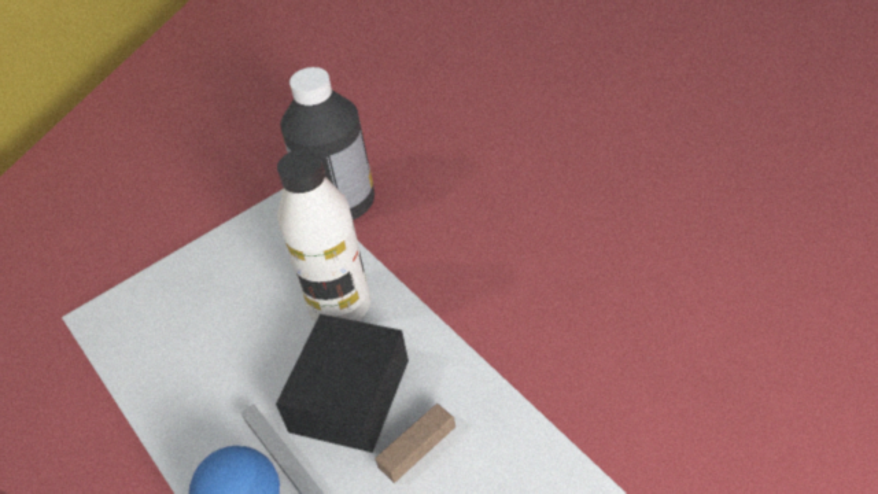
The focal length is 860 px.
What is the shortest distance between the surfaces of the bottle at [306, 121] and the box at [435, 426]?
Roughly 208 millimeters
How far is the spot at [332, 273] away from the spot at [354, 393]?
Roughly 91 millimeters
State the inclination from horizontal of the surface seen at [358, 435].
Roughly 90 deg
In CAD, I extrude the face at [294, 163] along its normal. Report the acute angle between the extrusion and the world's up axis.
Roughly 0 deg
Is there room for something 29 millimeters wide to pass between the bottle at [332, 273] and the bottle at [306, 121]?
Yes
